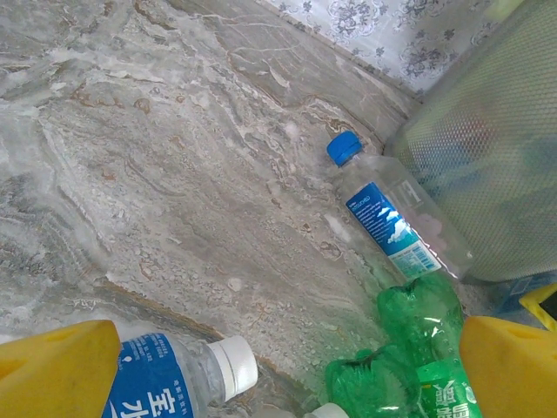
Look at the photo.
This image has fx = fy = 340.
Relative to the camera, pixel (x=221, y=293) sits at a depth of 24.3 cm.
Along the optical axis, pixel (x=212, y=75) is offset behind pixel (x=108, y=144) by 7.8 cm.
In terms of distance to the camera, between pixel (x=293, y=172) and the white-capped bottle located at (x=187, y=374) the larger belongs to pixel (x=293, y=172).
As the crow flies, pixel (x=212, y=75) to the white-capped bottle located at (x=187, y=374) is 27.4 cm.
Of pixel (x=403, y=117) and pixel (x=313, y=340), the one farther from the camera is pixel (x=403, y=117).
